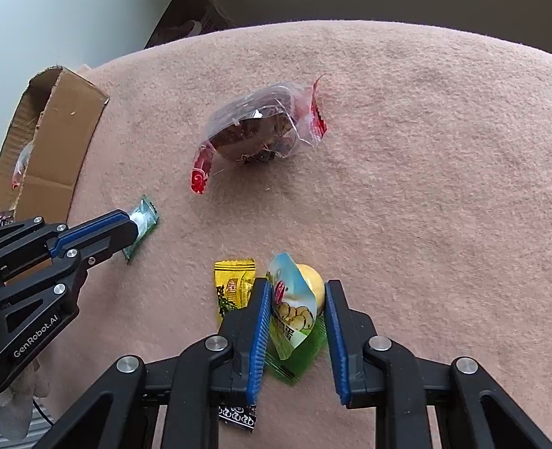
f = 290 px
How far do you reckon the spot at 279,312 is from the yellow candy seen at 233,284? 4.4 cm
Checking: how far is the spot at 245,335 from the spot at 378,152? 10.2 cm
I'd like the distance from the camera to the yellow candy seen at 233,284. 14.3 cm
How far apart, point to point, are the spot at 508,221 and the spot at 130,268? 22.7 cm
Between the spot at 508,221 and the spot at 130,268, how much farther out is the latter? 8.2 cm
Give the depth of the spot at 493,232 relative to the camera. 10.6 cm
